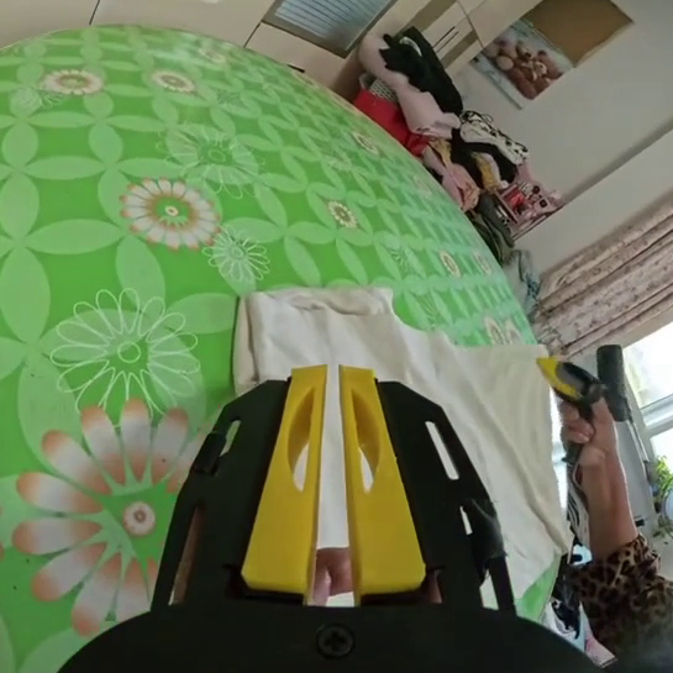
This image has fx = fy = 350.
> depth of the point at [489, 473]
37.7 cm.
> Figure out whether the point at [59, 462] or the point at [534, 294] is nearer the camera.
The point at [59, 462].
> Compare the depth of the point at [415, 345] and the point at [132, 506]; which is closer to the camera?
The point at [132, 506].
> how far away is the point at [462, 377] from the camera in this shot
42.6 cm.
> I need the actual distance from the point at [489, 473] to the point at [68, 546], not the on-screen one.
41.7 cm.
